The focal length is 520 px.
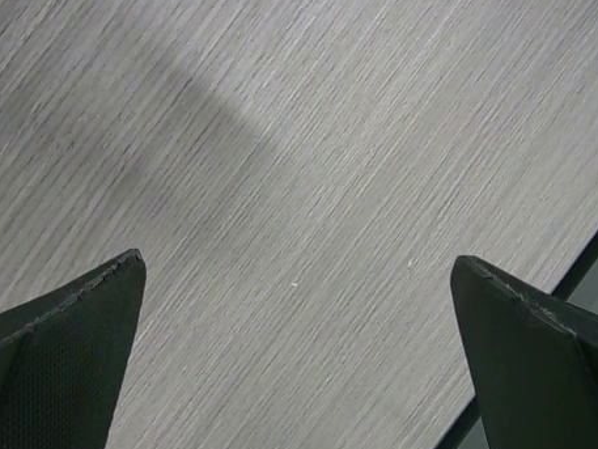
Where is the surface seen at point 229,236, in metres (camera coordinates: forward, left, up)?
(0.236, 0.031, -0.005)

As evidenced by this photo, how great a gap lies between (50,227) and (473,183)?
21.3 centimetres

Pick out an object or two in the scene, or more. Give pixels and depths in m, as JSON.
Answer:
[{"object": "bare table", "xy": [285, 79], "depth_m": 0.221}]

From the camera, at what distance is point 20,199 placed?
19.6 cm

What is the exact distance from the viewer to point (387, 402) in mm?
317

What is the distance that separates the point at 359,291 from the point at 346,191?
58 millimetres

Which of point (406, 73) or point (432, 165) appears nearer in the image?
point (406, 73)

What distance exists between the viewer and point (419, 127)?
257mm

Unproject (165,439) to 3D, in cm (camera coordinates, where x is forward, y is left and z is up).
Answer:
(26.0, 6.6, -10.6)

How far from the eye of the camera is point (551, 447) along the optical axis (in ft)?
0.302

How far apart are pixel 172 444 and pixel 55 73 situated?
0.183 m

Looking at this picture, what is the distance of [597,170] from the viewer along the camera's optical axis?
32.5 cm

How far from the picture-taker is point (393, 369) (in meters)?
0.310

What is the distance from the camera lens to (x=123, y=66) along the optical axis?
0.636 ft

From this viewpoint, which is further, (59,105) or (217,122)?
(217,122)

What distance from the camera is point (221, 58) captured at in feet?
0.680

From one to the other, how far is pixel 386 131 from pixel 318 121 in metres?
0.038

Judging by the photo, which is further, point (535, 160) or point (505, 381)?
point (535, 160)
